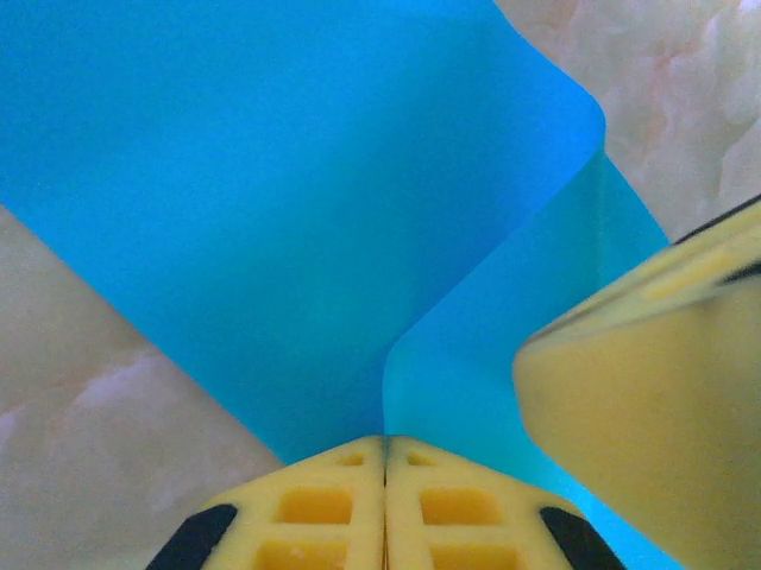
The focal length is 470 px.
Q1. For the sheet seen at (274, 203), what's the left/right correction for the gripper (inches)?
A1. 0.9 in to the left

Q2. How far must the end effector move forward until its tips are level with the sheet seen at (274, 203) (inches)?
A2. 0.6 in

